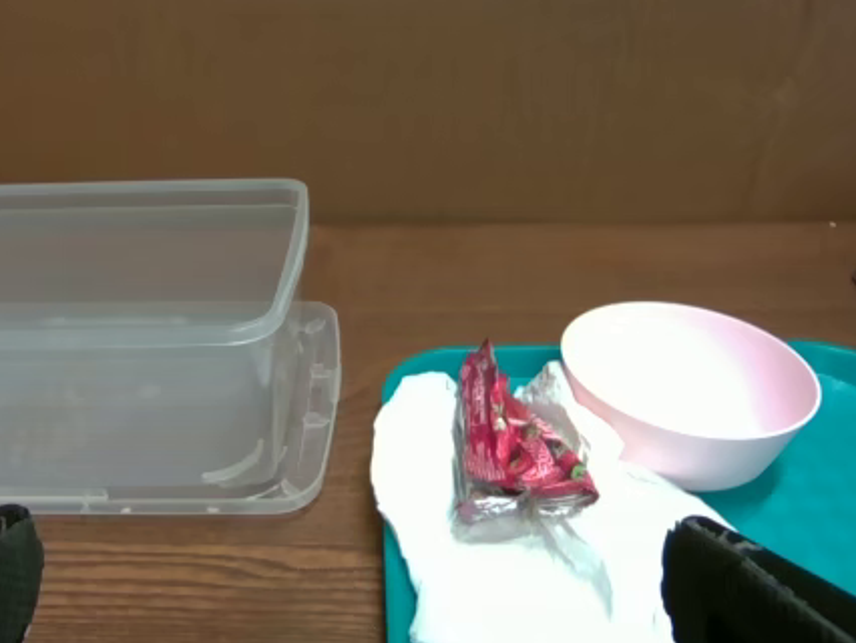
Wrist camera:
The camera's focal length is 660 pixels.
[request] hmm, the white napkin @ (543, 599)... left of my hand or right? Tell me briefly.
[reply] Should be right.
[request] Work out how far the gripper fingertips are from the red snack wrapper. Measure in cm. Tell me briefly.
[reply] 22.1cm from the fingertips.
[request] How far in front of the end effector tip, along its axis, is the white napkin? Measure in cm. Tell me briefly.
[reply] Approx. 10.9cm.
